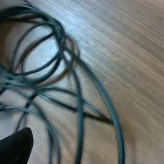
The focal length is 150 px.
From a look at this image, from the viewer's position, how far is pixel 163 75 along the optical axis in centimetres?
14.4

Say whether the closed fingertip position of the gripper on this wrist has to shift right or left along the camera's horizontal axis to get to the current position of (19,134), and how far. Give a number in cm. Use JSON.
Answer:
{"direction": "left", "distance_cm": 4.9}

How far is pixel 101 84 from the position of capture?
0.526 ft

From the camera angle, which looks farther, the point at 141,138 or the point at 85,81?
the point at 85,81

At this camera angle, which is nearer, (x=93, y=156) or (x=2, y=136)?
(x=93, y=156)

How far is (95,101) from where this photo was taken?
15.9 cm

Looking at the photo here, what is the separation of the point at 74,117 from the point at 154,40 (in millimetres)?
122

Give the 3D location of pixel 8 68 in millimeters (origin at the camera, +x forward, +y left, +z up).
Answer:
(196, 88, 16)

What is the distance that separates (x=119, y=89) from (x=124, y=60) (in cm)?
3.4

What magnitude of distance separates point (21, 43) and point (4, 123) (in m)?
0.098

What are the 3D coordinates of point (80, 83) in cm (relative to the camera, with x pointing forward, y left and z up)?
(16.7, 0.1, -0.2)

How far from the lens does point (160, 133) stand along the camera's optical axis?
5.29 inches

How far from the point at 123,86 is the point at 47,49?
0.101m

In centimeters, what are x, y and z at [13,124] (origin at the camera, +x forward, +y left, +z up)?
(18.0, 7.7, -4.8)

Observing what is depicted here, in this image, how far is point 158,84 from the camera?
0.470 feet

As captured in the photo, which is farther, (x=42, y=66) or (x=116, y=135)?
(x=42, y=66)

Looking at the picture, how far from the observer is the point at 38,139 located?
16.8 cm

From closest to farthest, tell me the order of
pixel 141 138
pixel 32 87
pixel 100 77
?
pixel 141 138 → pixel 100 77 → pixel 32 87

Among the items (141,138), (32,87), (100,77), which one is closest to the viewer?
(141,138)

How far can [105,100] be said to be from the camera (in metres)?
0.156

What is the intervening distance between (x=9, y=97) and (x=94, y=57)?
0.111 metres

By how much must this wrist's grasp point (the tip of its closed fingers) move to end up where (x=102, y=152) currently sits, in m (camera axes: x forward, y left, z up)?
(0.053, -0.006, -0.036)

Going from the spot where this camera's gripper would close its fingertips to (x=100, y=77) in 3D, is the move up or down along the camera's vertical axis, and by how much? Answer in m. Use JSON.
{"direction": "up", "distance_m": 0.040}

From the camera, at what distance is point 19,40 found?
0.660 feet

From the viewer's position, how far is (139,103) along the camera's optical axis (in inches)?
5.73

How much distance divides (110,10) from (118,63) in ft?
0.225

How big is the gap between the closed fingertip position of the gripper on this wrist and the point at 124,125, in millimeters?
60
